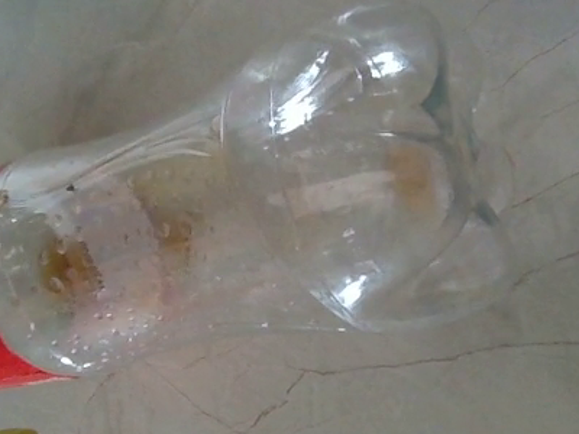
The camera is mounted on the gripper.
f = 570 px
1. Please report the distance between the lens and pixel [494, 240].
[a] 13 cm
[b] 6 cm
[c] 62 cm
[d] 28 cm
[a]
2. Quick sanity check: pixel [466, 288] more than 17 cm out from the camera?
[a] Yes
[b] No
[b]
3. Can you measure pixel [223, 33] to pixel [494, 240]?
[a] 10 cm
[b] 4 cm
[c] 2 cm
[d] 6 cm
[a]
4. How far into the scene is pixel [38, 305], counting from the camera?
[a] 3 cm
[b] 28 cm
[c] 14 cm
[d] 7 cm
[c]
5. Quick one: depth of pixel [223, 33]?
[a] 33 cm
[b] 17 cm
[b]
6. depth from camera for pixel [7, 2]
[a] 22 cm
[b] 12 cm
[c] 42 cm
[a]
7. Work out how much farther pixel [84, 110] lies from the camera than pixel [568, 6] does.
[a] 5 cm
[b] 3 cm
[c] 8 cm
[c]
